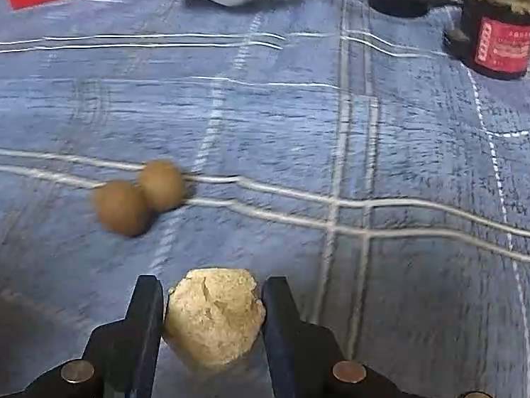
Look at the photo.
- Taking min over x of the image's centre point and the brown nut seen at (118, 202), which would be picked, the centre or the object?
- the object
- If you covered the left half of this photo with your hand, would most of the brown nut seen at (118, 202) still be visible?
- no
